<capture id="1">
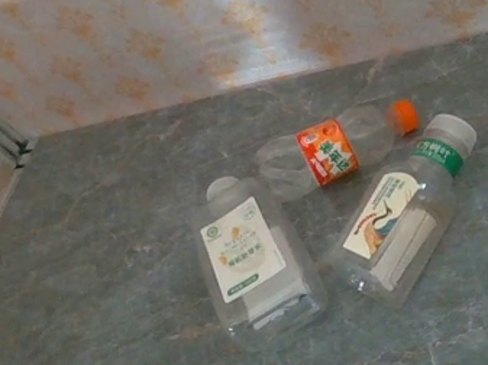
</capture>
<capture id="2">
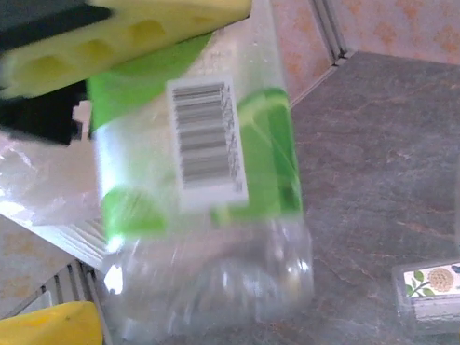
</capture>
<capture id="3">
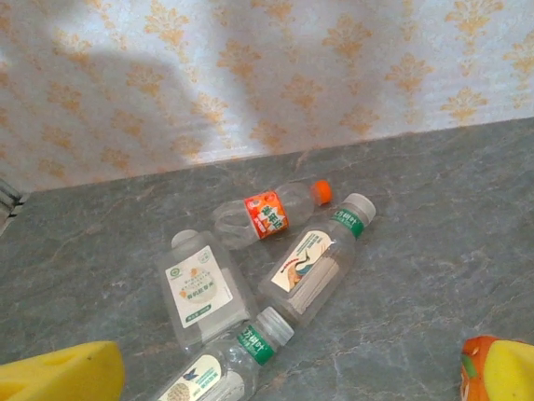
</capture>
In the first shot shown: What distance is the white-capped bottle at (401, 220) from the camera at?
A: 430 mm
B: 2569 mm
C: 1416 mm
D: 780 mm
A

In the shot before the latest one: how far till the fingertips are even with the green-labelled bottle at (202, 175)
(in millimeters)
14 mm

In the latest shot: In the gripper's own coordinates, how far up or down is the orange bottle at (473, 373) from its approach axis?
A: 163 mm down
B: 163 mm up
A

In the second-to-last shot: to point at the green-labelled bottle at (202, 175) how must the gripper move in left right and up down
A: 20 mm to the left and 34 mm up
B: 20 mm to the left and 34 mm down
A

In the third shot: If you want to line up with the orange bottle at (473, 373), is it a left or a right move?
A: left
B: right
B

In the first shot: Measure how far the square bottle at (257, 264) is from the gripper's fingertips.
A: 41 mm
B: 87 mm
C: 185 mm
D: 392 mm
D

